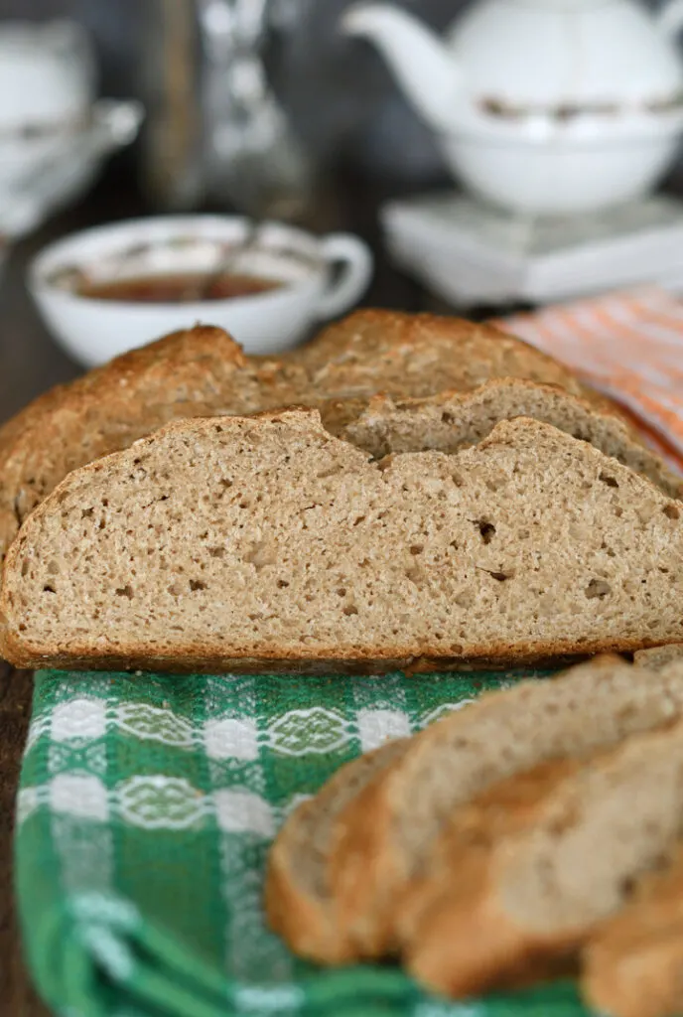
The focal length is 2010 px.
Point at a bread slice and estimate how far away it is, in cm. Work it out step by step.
Pixel: (310, 862)
Edge pixels: (292, 947), (358, 757)
Span in the image = √((358 - 292)² + (947 - 757)²) = 201 px
Physical span ≈ 4.4 cm
Distance = focal length · physical span / span in the image = 2010 · 4.4 / 201 = 44.0 cm
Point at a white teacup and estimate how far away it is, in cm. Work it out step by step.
Pixel: (197, 258)
Edge pixels: (32, 292), (370, 273)
Span in the image = √((370 - 32)² + (292 - 273)²) = 339 px
Physical span ≈ 12.8 cm
Distance = focal length · physical span / span in the image = 2010 · 12.8 / 339 = 75.9 cm
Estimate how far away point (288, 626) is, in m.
0.549
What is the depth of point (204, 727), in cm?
52.2
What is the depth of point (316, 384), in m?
0.589
